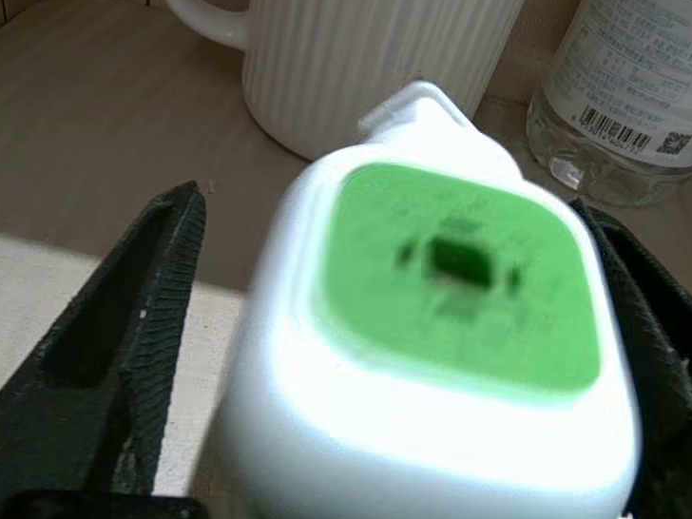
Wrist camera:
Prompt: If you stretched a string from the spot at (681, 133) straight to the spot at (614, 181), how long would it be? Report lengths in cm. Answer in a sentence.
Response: The distance is about 3.0 cm.

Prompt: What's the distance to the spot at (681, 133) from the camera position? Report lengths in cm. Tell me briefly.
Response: Roughly 23.1 cm.

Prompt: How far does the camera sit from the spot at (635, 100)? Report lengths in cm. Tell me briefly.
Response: 22.7 cm.

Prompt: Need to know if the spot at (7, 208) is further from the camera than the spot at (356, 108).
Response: no

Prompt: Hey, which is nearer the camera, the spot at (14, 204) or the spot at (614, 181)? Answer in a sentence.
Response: The nearer one is the spot at (14, 204).

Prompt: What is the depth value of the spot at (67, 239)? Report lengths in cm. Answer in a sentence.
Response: The spot at (67, 239) sits about 18.3 cm away.

